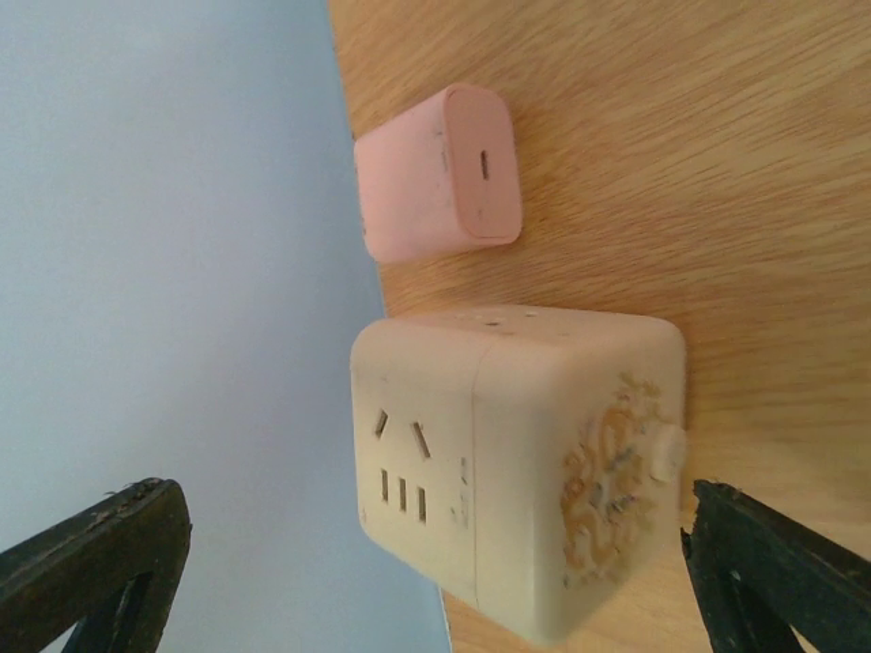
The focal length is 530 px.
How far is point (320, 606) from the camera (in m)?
0.226
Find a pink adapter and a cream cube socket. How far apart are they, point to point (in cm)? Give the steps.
Pink adapter: at (442, 177), depth ≈ 13.6 cm
Cream cube socket: at (517, 463), depth ≈ 8.8 cm
Offset across the image ≈ 6.2 cm
Depth offset = 13.6 − 8.8 = 4.8 cm
Straight-line distance = √(offset across the image² + depth offset²) = √(6.2² + 4.8²) = 7.8 cm
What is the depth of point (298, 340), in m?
0.236
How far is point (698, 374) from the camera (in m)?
0.121
